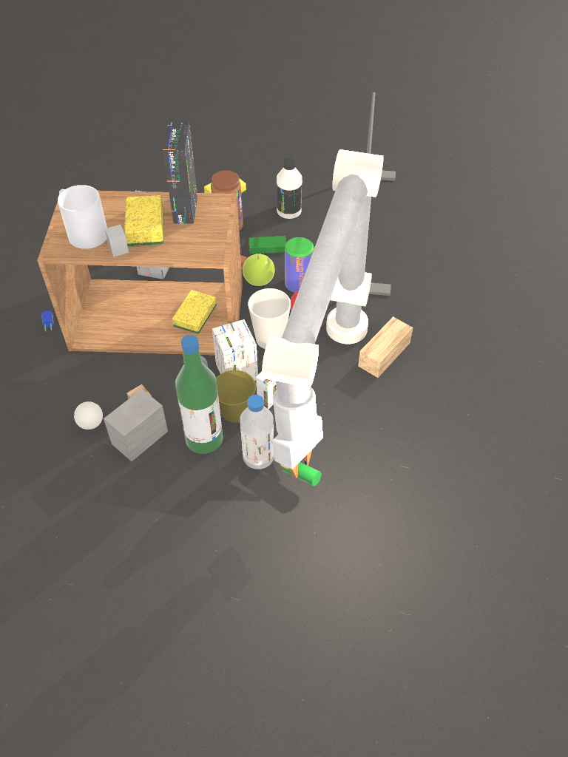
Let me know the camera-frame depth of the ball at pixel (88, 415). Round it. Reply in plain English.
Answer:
Approximately 153 cm.
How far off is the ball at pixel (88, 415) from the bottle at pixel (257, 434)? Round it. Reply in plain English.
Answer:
approx 36 cm
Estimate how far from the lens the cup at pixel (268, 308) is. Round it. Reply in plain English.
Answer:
I'd estimate 169 cm.
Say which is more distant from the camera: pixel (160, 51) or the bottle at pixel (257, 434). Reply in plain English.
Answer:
Pixel (160, 51) is more distant.
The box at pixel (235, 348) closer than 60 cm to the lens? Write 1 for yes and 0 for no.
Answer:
0
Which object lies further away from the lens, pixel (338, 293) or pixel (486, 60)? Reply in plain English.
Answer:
Pixel (486, 60), I'd say.
